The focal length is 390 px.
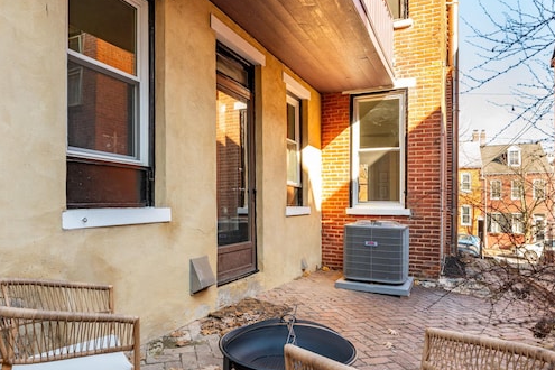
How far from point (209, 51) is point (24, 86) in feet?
7.13

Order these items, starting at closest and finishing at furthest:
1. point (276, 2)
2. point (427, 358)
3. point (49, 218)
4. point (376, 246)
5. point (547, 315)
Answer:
point (427, 358)
point (547, 315)
point (49, 218)
point (276, 2)
point (376, 246)

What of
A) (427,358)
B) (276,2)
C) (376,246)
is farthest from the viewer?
(376,246)

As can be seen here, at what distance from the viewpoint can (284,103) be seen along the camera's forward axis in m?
6.17

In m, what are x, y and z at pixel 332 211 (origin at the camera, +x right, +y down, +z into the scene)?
(1.05, 0.51, 7.49)

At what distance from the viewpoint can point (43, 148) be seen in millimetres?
2571

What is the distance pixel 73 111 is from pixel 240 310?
8.91ft

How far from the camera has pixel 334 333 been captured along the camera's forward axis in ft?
8.13

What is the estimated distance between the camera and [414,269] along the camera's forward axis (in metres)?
6.70

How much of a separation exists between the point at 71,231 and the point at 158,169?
109 centimetres

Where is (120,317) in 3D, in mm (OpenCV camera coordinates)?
(-706, 598, 1703)

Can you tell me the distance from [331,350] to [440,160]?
507cm

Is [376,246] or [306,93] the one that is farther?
[306,93]

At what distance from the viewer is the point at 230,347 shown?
2304 mm

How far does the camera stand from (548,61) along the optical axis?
265 centimetres

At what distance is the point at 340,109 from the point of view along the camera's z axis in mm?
7495

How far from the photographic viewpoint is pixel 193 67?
4026 millimetres

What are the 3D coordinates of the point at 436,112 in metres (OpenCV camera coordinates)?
(2.67, -1.21, 6.72)

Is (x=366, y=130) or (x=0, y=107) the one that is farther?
(x=366, y=130)

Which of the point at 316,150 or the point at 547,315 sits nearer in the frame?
the point at 547,315

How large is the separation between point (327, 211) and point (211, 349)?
182 inches

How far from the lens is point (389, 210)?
6.94 metres

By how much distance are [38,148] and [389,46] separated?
5.31m
